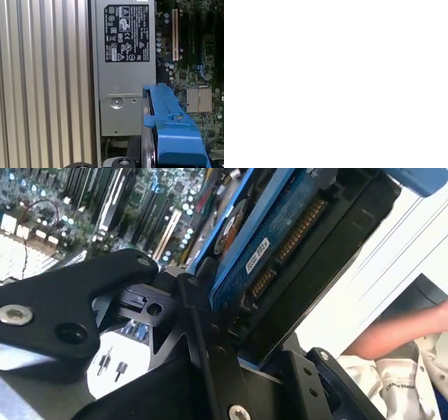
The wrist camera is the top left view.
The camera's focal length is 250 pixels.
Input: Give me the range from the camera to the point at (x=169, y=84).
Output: 42.0 centimeters
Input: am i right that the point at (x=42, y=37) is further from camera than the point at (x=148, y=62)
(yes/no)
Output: Yes
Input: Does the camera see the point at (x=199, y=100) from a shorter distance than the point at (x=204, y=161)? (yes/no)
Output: No
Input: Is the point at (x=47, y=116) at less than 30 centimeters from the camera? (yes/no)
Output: No
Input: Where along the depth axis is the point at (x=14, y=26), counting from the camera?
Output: 46.0 centimeters
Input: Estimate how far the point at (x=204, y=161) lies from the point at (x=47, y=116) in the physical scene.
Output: 40.9 centimeters
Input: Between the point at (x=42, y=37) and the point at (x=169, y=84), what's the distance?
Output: 23.7 centimeters
